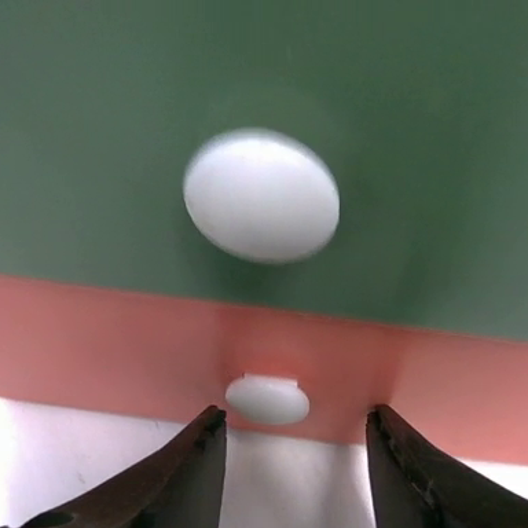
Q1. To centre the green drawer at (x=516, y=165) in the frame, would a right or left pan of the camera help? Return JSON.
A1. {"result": "right"}

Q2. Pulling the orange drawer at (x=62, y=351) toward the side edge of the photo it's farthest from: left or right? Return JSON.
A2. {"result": "right"}

